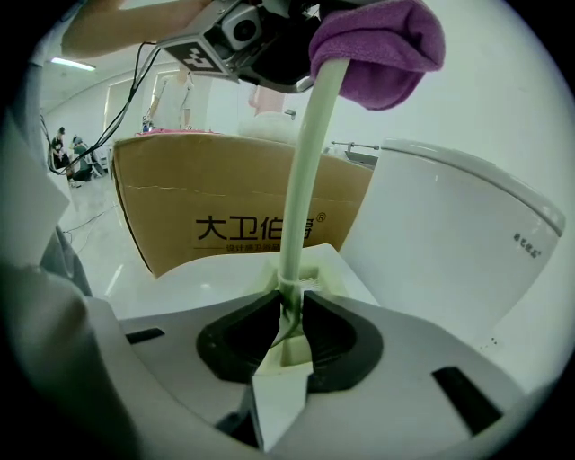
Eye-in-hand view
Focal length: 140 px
Question: Note to self: check how much farther point (343, 154) is from the camera than point (393, 296). No need to be exact. Tell me briefly.
Answer: The gap is 22 cm.

Question: What is the distance between point (269, 177) and point (375, 289), measured point to point? No need to be exact. Tell me briefly.
Answer: Roughly 36 cm in a straight line.

Question: I'm trying to figure out if point (399, 309) or point (375, 289) is closer to the camera. Which? Tell me briefly.
Answer: Should be point (399, 309).

Question: How far is point (399, 309) away from point (391, 302)? No need to be exact. Tell me briefly.
Answer: Best guess: 2 cm.

Question: Give me the depth of point (350, 134). No need to be exact. Tell me briefly.
Answer: The depth is 60 cm.

Question: Straight-line distance, point (393, 296) to point (343, 154)? No need to be exact. Tell me briefly.
Answer: Around 46 cm, point to point.

